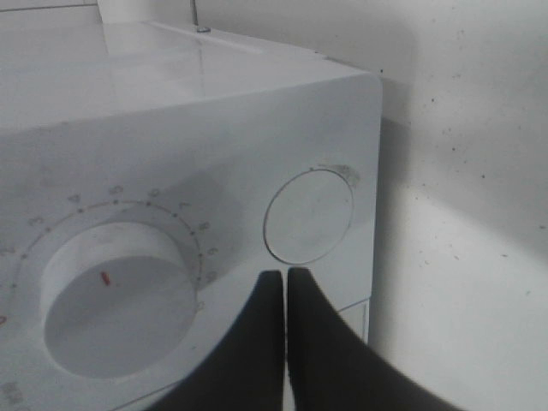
Quick sanity check: the round button @ (308, 217) more than 23 cm out from the camera? no
Quick sanity check: the spot at pixel (299, 324) more than 20 cm out from the camera? no
Quick sanity check: the spot at pixel (545, 304) more than 9 cm out from the camera? yes
